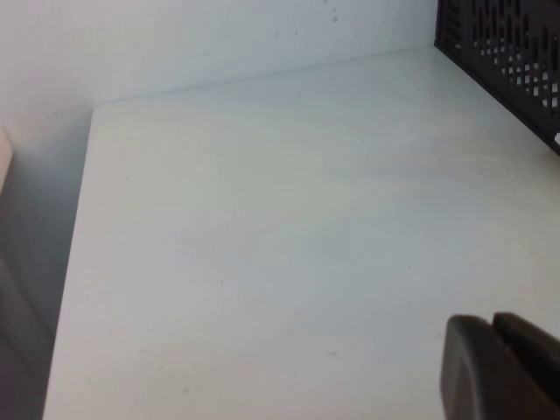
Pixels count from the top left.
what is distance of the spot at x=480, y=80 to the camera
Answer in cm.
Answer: 51.1 cm.
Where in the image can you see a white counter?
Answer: x=263, y=263
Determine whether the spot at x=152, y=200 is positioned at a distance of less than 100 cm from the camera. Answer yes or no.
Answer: Yes.
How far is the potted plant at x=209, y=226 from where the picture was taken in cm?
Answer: This photo doesn't show any potted plant.
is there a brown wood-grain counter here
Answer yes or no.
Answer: No.
